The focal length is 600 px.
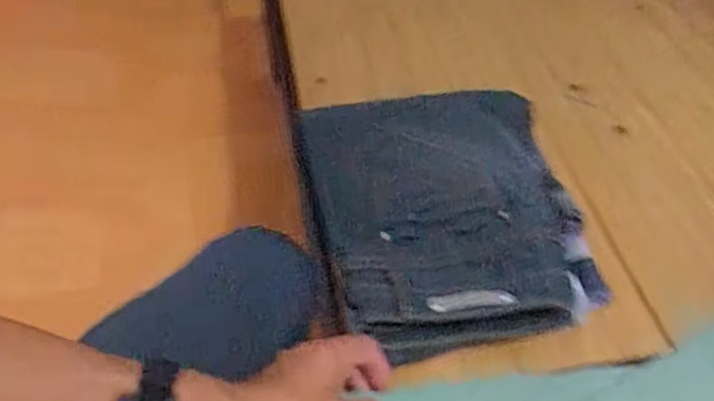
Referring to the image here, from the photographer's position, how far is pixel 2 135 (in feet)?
4.925

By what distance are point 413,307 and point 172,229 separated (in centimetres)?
90.9

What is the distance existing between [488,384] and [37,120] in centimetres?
129.7

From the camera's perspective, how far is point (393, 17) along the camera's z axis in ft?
3.525

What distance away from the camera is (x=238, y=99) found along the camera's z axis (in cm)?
112.6

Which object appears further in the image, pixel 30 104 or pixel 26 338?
pixel 30 104

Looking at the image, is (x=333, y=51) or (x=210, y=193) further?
(x=210, y=193)

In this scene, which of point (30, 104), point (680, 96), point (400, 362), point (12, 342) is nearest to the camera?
point (12, 342)

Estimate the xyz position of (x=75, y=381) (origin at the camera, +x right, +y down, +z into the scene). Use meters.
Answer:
(-0.170, 0.109, 0.364)

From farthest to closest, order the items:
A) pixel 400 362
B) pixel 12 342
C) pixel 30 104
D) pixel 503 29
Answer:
pixel 30 104
pixel 503 29
pixel 400 362
pixel 12 342

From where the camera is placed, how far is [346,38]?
1049 mm

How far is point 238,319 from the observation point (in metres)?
0.539

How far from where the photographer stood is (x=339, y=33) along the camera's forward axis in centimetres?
103.8

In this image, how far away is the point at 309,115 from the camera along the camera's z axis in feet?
2.228

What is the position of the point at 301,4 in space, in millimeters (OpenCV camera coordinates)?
(-90, -318, 979)

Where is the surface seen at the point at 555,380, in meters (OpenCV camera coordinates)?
(0.170, 0.154, 0.517)

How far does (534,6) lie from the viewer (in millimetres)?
1112

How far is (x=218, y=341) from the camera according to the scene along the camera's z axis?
530 millimetres

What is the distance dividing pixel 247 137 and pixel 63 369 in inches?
32.19

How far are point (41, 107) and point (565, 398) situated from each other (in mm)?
1335

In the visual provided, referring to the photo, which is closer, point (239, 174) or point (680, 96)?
point (680, 96)

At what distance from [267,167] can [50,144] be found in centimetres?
65.9

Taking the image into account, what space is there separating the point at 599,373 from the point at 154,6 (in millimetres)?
998
